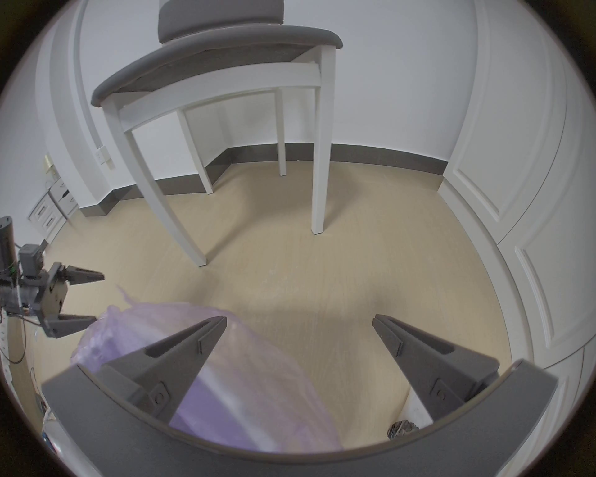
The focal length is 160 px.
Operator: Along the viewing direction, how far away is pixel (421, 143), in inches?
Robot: 24.2 in
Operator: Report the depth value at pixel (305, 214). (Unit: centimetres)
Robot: 51.1 cm
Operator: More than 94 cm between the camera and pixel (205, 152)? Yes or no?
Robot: no
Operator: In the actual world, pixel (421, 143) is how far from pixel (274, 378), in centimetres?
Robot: 106.5 cm
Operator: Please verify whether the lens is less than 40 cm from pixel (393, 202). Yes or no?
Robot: no
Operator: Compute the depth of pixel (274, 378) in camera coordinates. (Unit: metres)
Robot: 0.229 m
